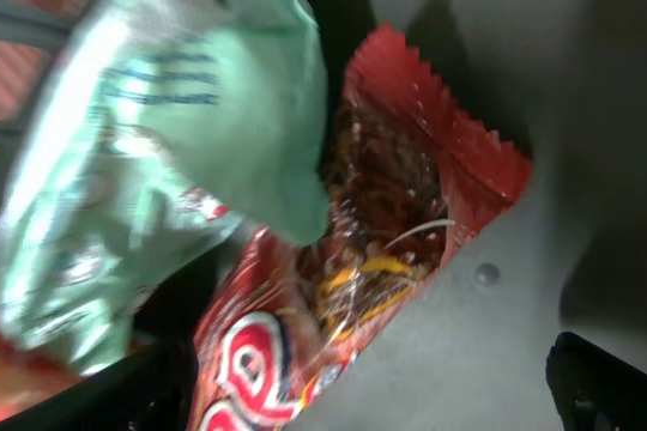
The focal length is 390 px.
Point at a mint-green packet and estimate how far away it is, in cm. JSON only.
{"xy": [176, 135], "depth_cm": 6.5}
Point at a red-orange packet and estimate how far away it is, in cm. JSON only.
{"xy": [427, 175], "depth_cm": 8.4}
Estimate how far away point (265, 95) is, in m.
0.069
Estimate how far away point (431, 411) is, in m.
0.124
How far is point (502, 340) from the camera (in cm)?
11.2
